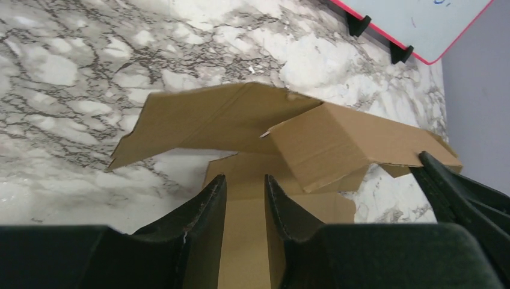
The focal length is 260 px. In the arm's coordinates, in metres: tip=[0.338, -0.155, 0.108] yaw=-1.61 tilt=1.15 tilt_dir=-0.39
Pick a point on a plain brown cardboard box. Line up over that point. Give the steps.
Plain brown cardboard box: pixel (326, 139)
Where the gripper would land: (180, 183)
Offset right in the image ~ 0.031 m
Offset up in the image ~ 0.021 m
Image right, in the arm's axes = (cos(yaw), sin(yaw)) = (cos(-1.61), sin(-1.61)) = (-0.039, -0.999)
Image up, in the arm's axes = (-sin(yaw), cos(yaw)) = (0.999, -0.039)
Move = offset right * image right + offset up * image up = 0.031 * (-0.039, -0.999) + 0.021 * (0.999, -0.039) = (0.020, -0.032) m
Goal = tip + move = (0.338, -0.155) + (0.020, -0.032) = (0.358, -0.187) m
Distance to move = sqrt(0.020**2 + (-0.032)**2) = 0.038 m
Already lined up (within 0.02 m)? 0.038 >= 0.02, so no
